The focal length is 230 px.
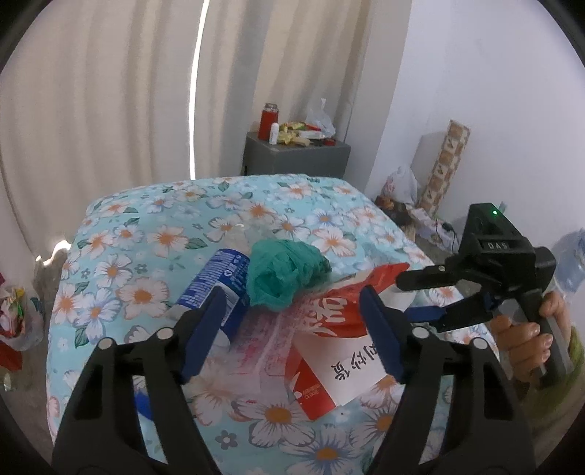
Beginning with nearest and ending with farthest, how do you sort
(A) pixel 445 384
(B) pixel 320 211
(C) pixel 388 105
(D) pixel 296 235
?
(A) pixel 445 384, (D) pixel 296 235, (B) pixel 320 211, (C) pixel 388 105

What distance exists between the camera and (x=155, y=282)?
0.230 metres

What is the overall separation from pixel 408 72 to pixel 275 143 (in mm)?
941

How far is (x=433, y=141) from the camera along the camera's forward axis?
1.371 meters

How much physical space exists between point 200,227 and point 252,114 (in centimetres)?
99.9

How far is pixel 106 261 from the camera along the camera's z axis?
0.758ft

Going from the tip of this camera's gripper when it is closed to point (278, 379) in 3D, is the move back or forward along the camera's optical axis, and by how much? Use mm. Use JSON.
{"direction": "forward", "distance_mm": 45}

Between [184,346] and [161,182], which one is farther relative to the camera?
[161,182]

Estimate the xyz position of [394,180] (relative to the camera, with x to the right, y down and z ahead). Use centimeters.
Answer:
(71.2, -37.1, 144.5)

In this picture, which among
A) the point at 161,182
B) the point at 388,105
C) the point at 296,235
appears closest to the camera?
the point at 296,235

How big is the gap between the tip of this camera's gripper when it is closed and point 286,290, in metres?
0.055

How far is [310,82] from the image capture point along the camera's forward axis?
1152mm

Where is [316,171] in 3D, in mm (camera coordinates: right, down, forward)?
(122, -327, 1162)

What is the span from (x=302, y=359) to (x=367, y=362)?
0.071 metres

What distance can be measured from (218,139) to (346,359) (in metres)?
1.071

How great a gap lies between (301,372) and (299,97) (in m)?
1.381

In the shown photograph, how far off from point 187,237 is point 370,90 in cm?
136.9

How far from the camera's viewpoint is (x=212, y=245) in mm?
301

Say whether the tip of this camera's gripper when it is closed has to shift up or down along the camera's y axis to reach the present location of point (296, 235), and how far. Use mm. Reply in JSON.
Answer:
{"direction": "up", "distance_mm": 31}

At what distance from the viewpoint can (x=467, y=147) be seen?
116.6 centimetres

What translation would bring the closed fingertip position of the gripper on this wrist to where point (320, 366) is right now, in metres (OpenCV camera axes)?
(0.026, 0.096, 0.061)

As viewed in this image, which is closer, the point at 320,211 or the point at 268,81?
the point at 320,211

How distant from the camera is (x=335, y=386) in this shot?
17.7 centimetres

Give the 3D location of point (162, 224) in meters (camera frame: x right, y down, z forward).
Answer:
(-0.206, -0.013, 0.314)

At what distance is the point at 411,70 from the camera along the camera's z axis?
955 mm

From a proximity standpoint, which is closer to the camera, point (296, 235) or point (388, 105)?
point (296, 235)

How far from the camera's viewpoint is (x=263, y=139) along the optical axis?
1057 mm
